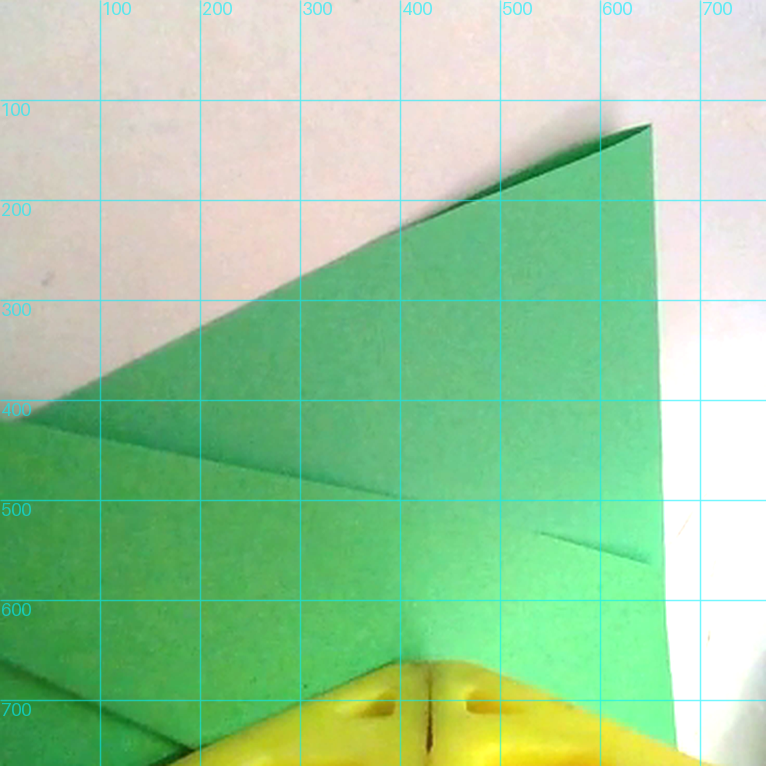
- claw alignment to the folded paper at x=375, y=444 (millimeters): left 6, then up 34
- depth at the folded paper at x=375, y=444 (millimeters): 80
